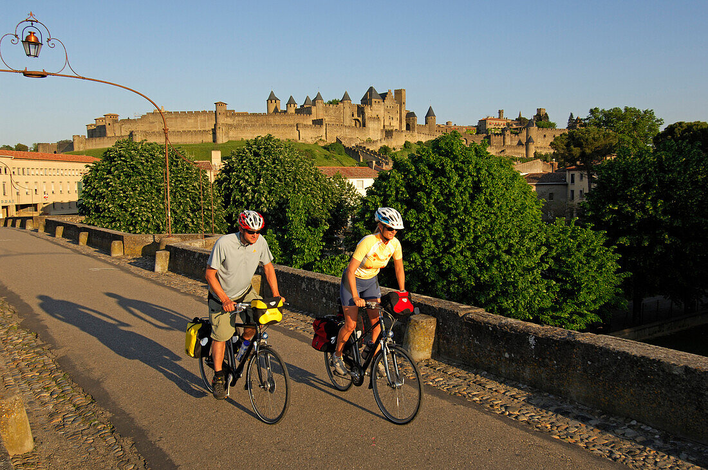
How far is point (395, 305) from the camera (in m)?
5.137
